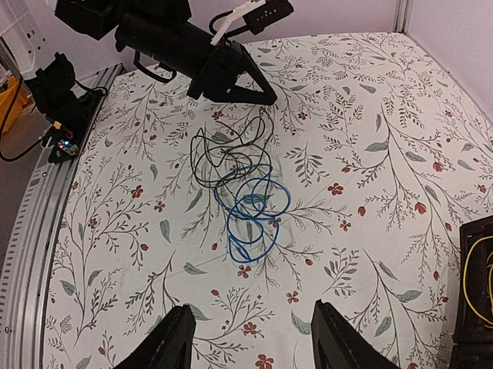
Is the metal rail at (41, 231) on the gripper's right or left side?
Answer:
left
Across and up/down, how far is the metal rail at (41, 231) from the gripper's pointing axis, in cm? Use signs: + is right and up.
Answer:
[-31.6, -11.3]
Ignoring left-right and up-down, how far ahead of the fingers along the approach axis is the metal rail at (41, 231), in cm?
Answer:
19.2
